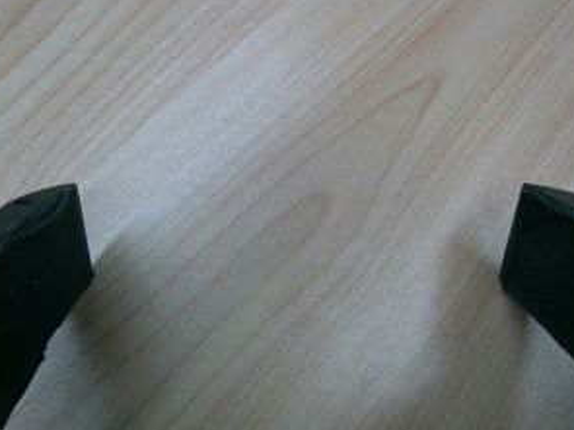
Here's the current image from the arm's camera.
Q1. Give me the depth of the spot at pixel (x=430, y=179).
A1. Around 10.7 cm.

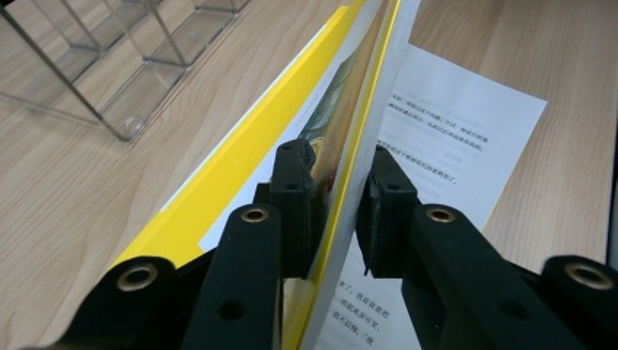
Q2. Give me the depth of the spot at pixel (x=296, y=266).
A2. Around 8.4 cm.

